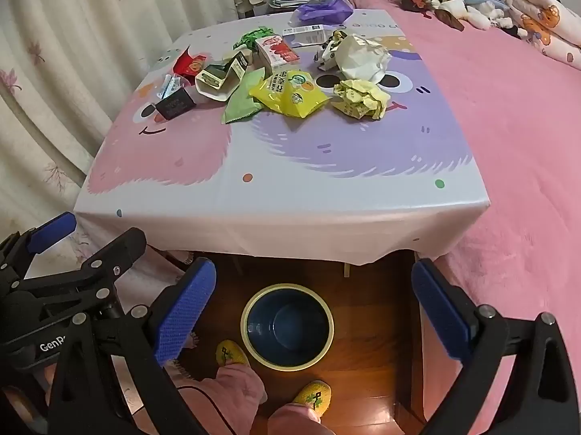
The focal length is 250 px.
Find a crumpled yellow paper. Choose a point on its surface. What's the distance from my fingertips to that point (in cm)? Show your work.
Where the fingertips would meet: at (317, 253), depth ≈ 12.9 cm
Crumpled yellow paper: at (361, 98), depth ≈ 29.9 cm
Ahead = object depth − fingertip depth = 29.9 − 12.9 = 17.0 cm
Right of the fingertips ≈ 5.9 cm
Down from the fingertips ≈ -14.8 cm
Straight-line distance = √(ahead² + right² + down²) = √(17.0² + 5.9² + (-14.8)²) = 23.3 cm
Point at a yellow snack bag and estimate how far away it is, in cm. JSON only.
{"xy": [287, 94], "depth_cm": 32.0}
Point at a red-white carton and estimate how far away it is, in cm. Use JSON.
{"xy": [277, 49], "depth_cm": 37.8}
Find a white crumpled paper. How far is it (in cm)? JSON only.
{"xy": [361, 57], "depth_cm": 32.5}
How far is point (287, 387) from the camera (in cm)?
62.1
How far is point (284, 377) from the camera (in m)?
0.642
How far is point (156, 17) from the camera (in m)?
0.488
